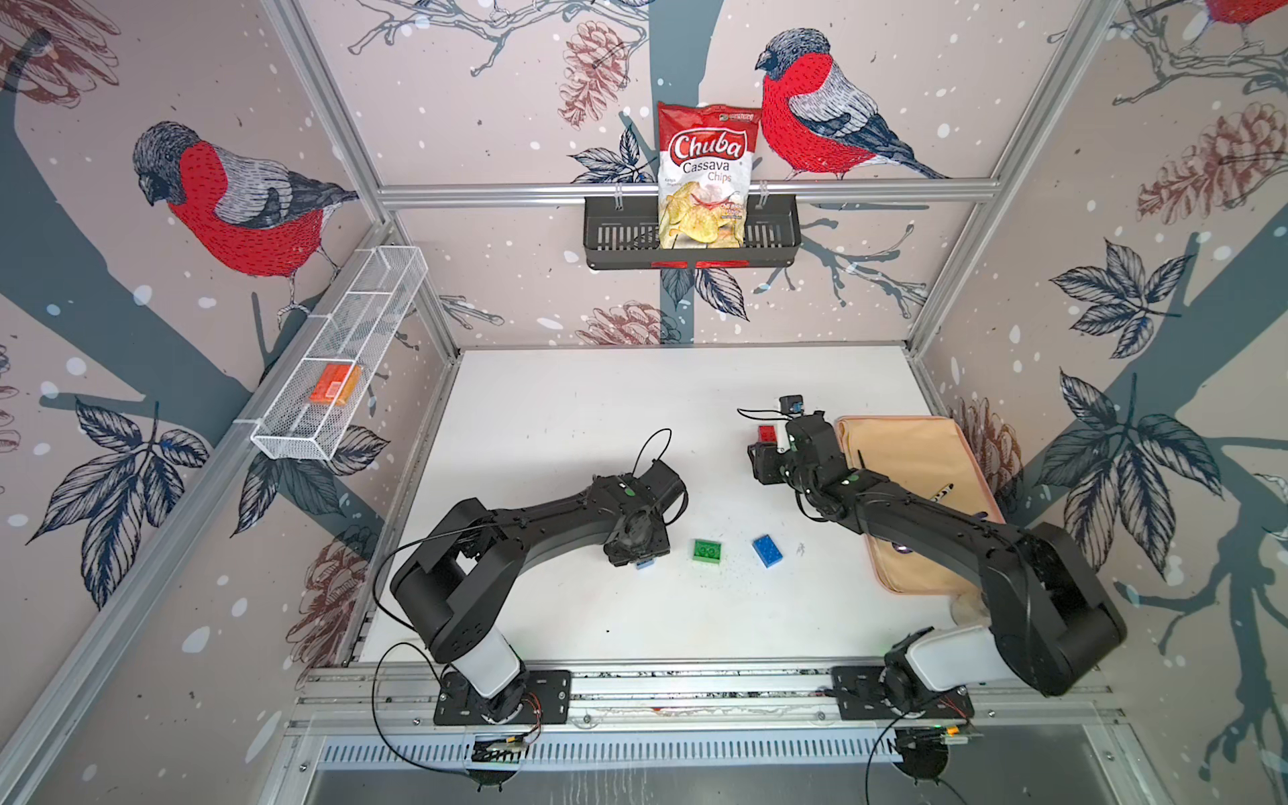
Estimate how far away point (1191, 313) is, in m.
0.629
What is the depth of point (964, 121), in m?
0.881
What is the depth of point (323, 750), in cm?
71.2
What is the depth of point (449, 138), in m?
0.898
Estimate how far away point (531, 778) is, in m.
0.696
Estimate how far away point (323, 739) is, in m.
0.720
